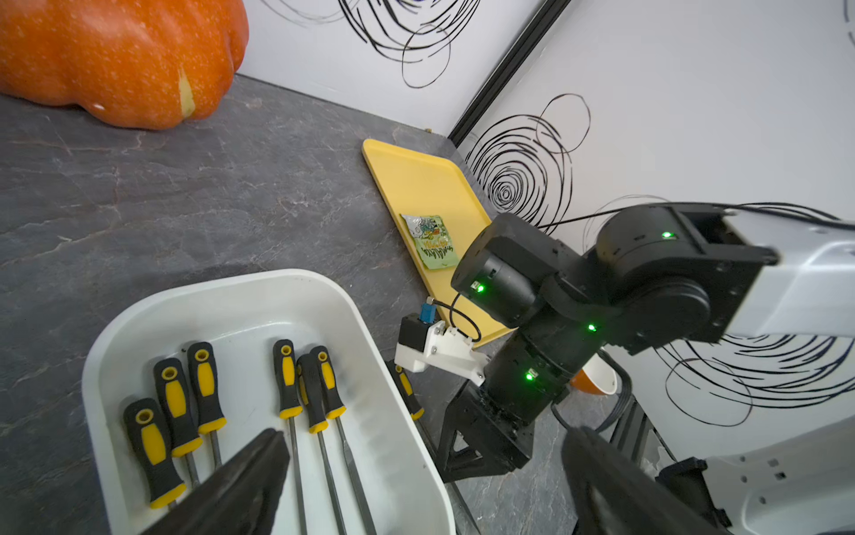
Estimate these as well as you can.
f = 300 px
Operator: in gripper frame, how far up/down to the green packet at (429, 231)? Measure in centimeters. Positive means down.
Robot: +8.1
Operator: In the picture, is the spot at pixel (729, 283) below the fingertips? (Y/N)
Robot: N.
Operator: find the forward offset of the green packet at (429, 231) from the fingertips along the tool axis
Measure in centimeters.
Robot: 40.6
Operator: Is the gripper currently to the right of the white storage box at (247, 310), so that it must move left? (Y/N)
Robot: Y.
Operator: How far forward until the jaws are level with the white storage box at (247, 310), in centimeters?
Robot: 14.4
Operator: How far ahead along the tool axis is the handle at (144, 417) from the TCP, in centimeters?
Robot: 6.7
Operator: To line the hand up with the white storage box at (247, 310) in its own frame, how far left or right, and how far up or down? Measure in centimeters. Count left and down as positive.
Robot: +14.6, +5.1
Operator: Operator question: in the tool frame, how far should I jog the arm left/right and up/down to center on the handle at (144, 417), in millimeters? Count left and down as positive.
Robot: +178, +74
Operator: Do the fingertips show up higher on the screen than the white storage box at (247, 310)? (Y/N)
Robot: N.
